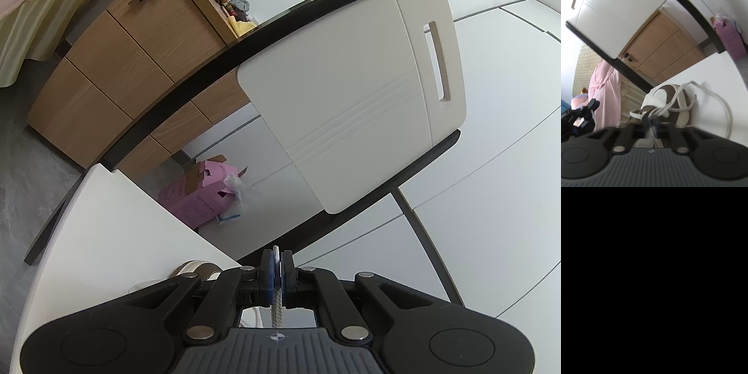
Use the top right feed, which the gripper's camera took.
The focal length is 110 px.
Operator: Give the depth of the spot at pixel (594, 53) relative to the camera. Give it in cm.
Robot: 102.6 cm
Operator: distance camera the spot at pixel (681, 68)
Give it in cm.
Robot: 71.2 cm
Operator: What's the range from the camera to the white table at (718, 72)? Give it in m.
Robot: 0.208 m
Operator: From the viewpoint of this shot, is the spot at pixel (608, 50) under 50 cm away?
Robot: Yes
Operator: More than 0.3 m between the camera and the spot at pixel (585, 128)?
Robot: No
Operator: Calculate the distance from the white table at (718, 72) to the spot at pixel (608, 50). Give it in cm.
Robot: 35.3 cm
